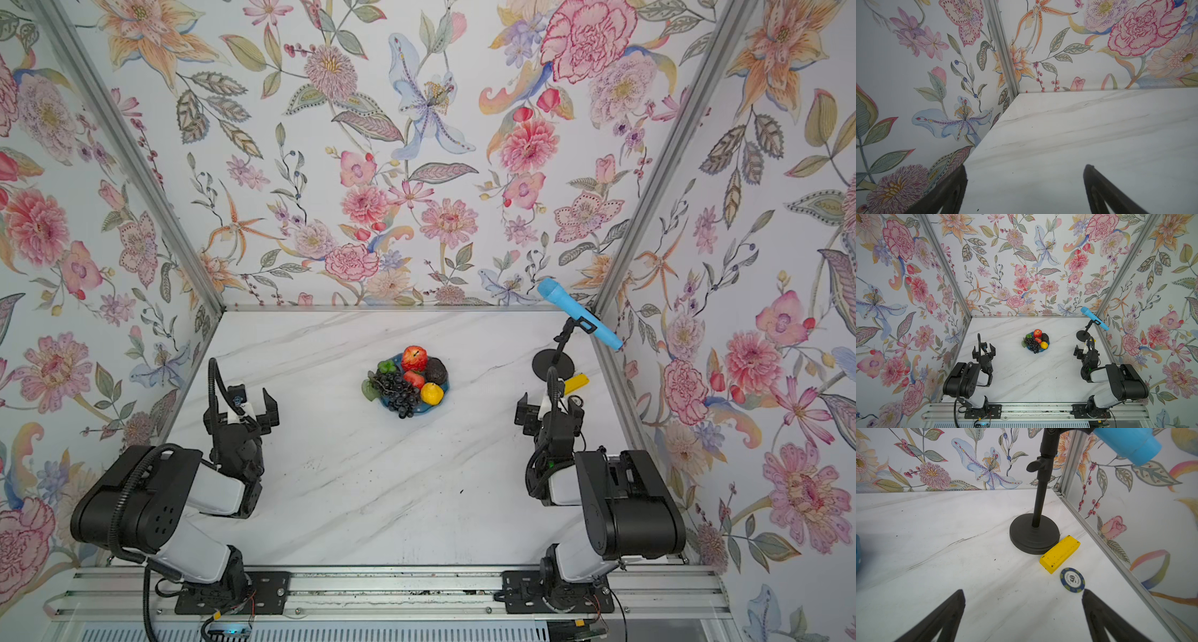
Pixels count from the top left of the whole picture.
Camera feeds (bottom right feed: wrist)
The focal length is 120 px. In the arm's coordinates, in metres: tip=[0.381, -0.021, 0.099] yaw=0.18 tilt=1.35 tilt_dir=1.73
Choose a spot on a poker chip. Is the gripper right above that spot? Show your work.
Poker chip: pixel (1072, 580)
Where the gripper would land: (1019, 631)
Gap right in the picture ~ 0.088 m
Gap up in the picture ~ 0.066 m
Picture right, in the arm's axes = (cos(yaw), sin(yaw)) = (cos(0.18), sin(0.18)) = (0.984, 0.179)
Picture up, in the arm's axes = (-sin(yaw), cos(yaw)) = (-0.179, 0.984)
Move = gap right * picture right + gap up * picture up = 0.088 * (0.984, 0.179) + 0.066 * (-0.179, 0.984) = (0.075, 0.081) m
New position = tip + move = (0.381, -0.021) + (0.075, 0.081) = (0.456, 0.060) m
Length of the move = sqrt(0.075**2 + 0.081**2) = 0.110 m
Lined up (within 0.02 m)? 0.110 >= 0.02, so no
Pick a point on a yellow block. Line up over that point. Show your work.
Yellow block: pixel (1060, 553)
Where the gripper would land: (1019, 631)
Gap right in the picture ~ 0.073 m
Gap up in the picture ~ 0.106 m
Picture right, in the arm's axes = (cos(yaw), sin(yaw)) = (cos(0.18), sin(0.18)) = (0.984, 0.179)
Picture up, in the arm's axes = (-sin(yaw), cos(yaw)) = (-0.179, 0.984)
Move = gap right * picture right + gap up * picture up = 0.073 * (0.984, 0.179) + 0.106 * (-0.179, 0.984) = (0.053, 0.117) m
New position = tip + move = (0.381, -0.021) + (0.053, 0.117) = (0.434, 0.096) m
Length of the move = sqrt(0.053**2 + 0.117**2) = 0.128 m
Lined up to begin with (within 0.02 m)? 0.128 >= 0.02, so no
